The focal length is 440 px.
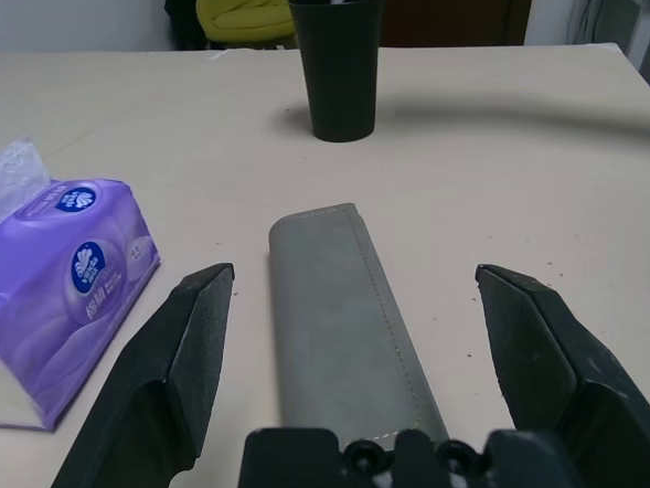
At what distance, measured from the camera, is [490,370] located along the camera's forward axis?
0.20 m

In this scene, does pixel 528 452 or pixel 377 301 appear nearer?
pixel 528 452

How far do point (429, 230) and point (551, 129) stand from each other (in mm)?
208

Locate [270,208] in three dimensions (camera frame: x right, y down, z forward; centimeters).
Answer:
(-4.2, -2.8, 34.0)

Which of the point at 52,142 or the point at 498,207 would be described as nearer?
the point at 498,207

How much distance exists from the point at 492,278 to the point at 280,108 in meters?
0.45

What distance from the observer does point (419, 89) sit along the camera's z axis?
534 mm

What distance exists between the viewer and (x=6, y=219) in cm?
22.1

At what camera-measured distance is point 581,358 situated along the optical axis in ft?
0.27

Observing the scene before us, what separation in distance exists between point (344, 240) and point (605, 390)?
18.6cm

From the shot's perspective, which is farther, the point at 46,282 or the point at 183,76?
the point at 183,76

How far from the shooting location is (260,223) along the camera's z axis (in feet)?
1.05

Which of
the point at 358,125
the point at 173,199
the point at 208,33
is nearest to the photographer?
the point at 173,199

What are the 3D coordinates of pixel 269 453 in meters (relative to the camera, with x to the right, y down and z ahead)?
(-0.008, 0.030, 0.061)

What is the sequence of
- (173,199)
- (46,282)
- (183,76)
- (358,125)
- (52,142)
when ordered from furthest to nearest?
(183,76) > (52,142) > (358,125) > (173,199) > (46,282)

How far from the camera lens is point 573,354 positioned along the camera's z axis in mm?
83

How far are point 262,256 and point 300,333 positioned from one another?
0.314 feet

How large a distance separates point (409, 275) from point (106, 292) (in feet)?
0.56

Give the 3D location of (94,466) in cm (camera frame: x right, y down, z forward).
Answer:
(-3.4, 3.3, 6.2)

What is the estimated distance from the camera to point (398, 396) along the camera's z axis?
0.17 m

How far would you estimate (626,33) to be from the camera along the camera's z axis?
1.49 m

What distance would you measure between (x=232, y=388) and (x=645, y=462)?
170 millimetres

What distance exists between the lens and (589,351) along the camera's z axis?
84mm
